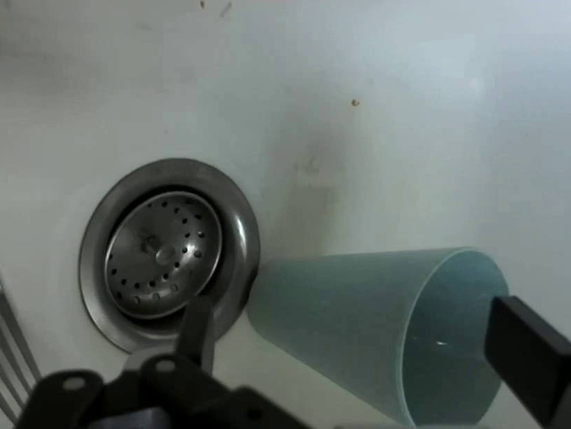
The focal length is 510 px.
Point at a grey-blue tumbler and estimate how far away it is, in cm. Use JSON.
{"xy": [343, 310], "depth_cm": 23.3}
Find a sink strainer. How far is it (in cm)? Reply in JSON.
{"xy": [165, 254], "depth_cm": 29.1}
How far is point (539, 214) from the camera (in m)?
0.408
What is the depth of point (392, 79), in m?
0.357
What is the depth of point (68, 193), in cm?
23.5
